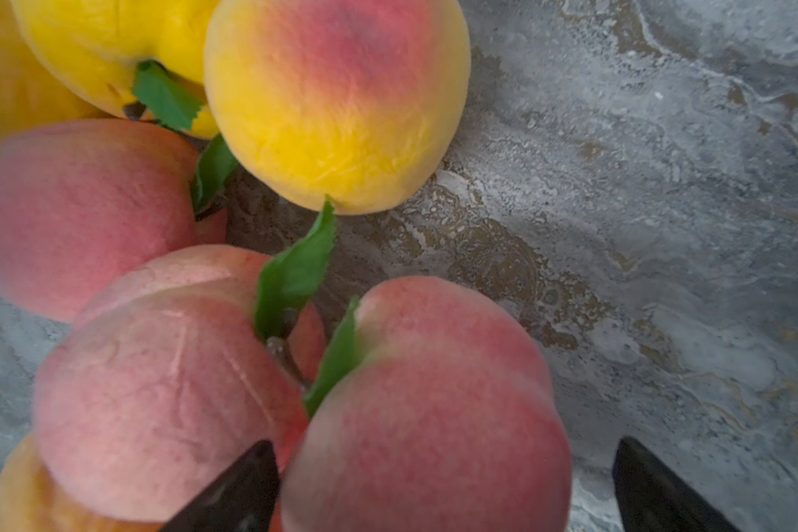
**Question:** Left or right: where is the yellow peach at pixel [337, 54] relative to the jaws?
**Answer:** left

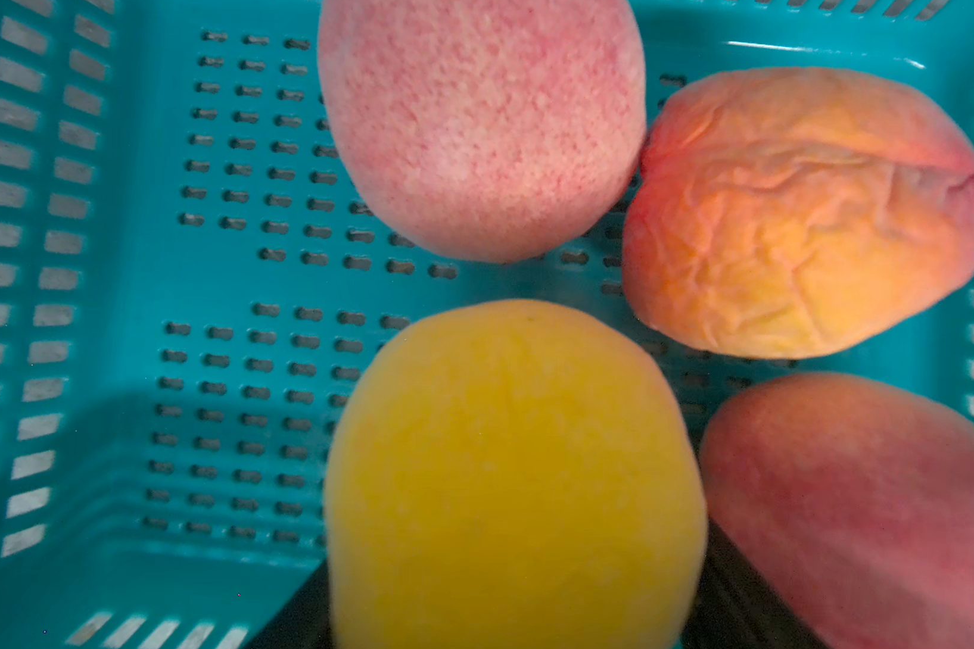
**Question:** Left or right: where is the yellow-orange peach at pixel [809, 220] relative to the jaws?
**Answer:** right

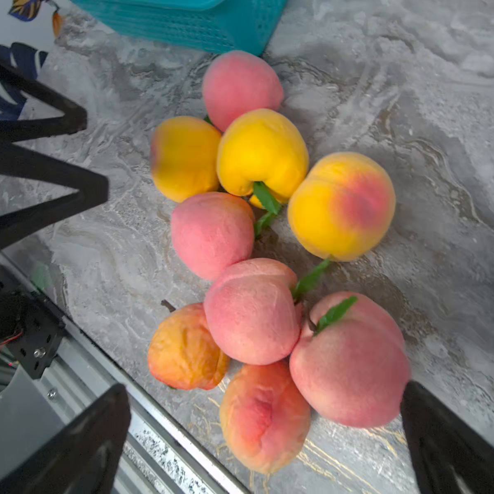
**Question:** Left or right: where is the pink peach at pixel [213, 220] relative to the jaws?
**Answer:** left

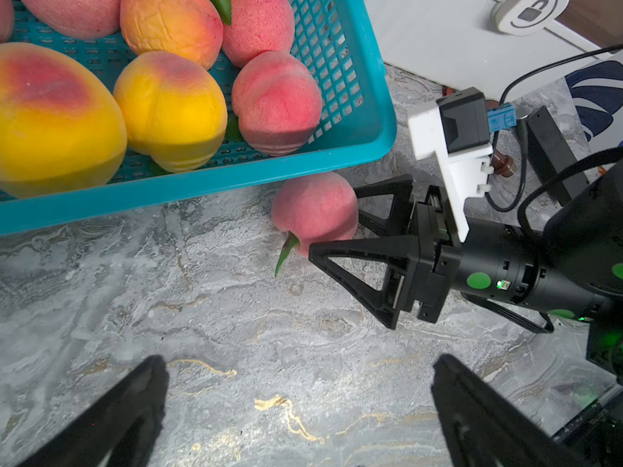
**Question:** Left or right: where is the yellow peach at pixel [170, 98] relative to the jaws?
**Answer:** left

